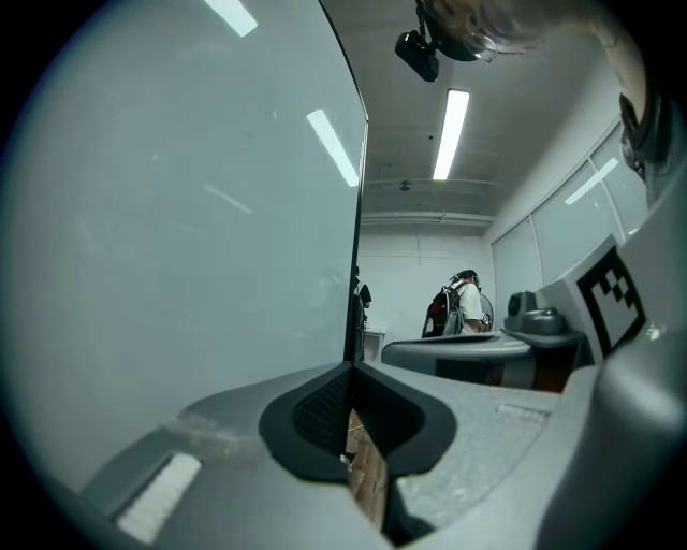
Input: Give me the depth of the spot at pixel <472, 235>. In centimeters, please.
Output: It's about 261.1 centimeters away.
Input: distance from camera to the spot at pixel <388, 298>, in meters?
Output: The depth is 2.919 meters.
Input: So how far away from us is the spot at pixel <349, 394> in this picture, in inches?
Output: It's roughly 3.8 inches from the lens.
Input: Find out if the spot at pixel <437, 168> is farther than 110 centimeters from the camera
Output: yes
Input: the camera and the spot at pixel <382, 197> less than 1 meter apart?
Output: no
